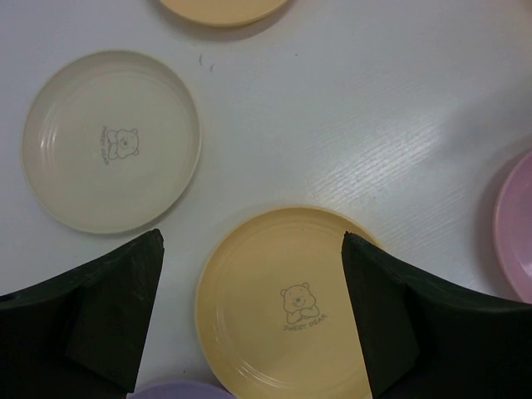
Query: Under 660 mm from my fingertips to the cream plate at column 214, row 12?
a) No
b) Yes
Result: b)
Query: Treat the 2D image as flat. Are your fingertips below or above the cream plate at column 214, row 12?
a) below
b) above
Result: a)
